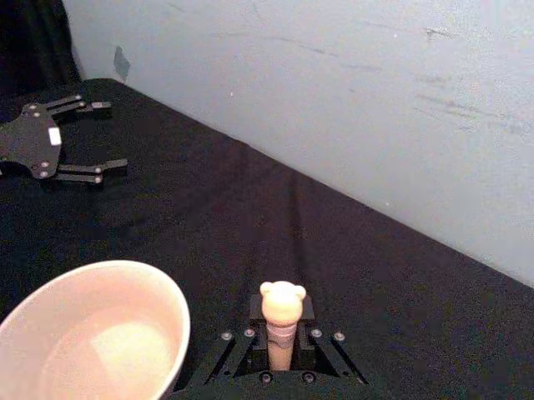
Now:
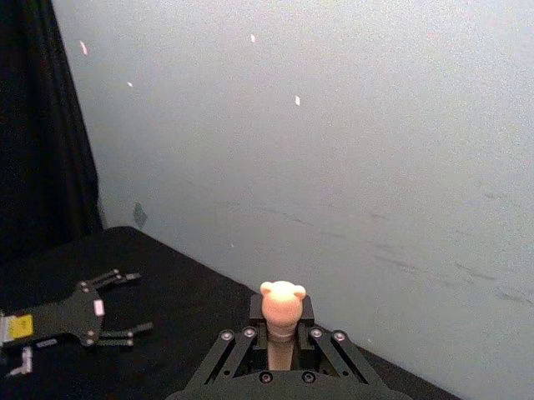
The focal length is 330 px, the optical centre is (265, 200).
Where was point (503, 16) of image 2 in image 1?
out of view
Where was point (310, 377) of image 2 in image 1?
on the gripper
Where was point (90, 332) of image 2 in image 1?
[44, 164]
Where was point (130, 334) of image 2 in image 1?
[98, 170]
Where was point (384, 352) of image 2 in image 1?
[403, 217]
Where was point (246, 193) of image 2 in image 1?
[251, 16]
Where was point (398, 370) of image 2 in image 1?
[418, 236]
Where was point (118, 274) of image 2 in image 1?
[80, 101]
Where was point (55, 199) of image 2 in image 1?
[16, 39]
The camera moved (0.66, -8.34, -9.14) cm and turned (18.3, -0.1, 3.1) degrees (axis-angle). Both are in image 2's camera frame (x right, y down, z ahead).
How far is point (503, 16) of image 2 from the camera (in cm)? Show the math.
In image 1: out of view, so can't triangulate
Depth by eye ≈ 29.4 cm
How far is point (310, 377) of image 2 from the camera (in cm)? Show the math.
In image 1: it moves with the camera, so can't triangulate
Depth by eye ≈ 9.8 cm
